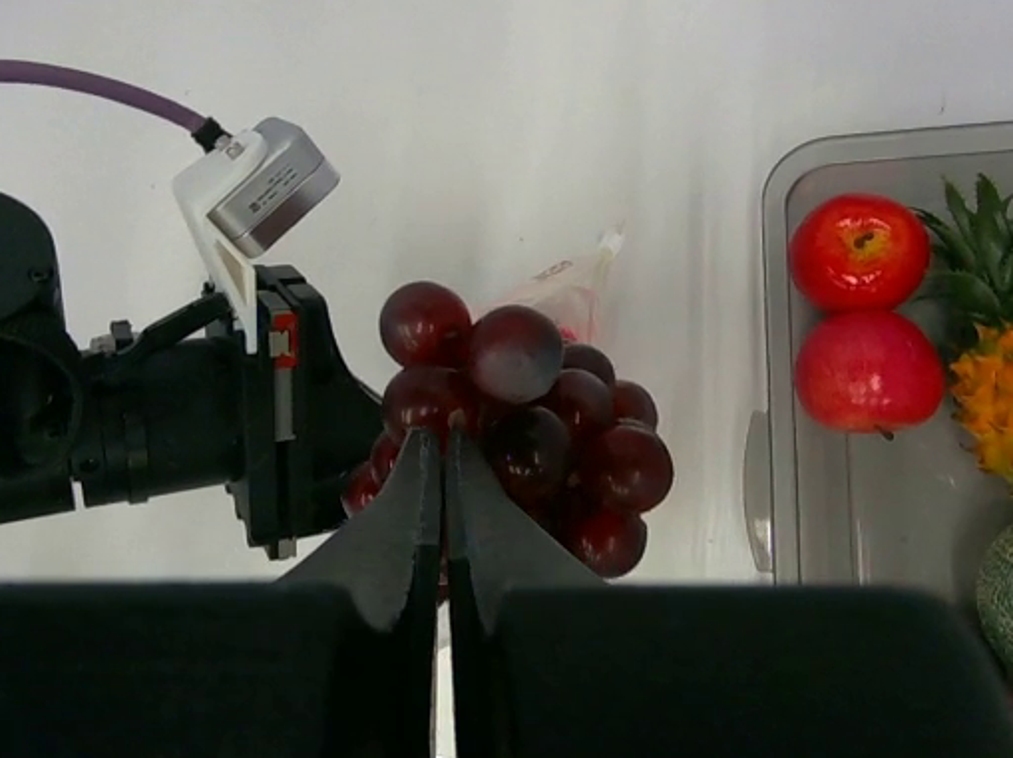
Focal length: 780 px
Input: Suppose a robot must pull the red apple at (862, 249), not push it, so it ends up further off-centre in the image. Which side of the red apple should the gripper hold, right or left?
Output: right
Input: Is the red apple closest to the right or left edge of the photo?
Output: right
